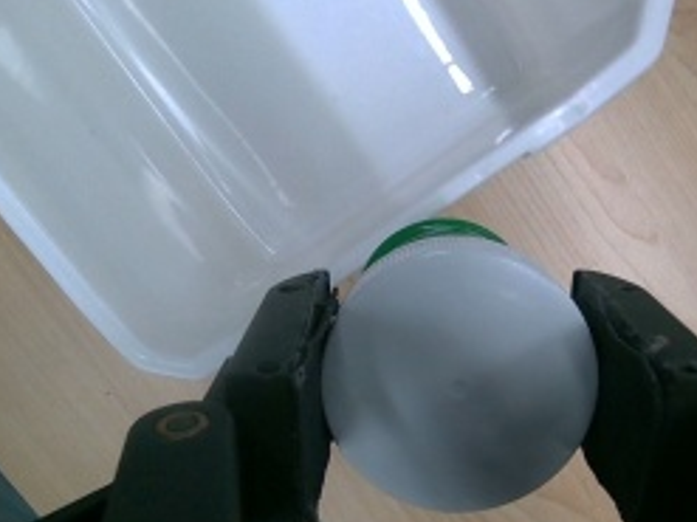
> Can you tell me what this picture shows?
A dark two-fingered gripper holds a round object with a pale grey top and a bit of green showing behind it, next to a whitish plastic tray on a light wooden surface.
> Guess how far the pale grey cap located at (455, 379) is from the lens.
About 8.5 centimeters
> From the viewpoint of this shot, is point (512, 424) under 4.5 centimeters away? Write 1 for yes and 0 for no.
0
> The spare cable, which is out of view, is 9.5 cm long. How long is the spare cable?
The spare cable is 9.5 cm long.
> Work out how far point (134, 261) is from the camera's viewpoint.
About 20.9 centimeters
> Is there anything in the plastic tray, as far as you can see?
No, the visible part looks empty.
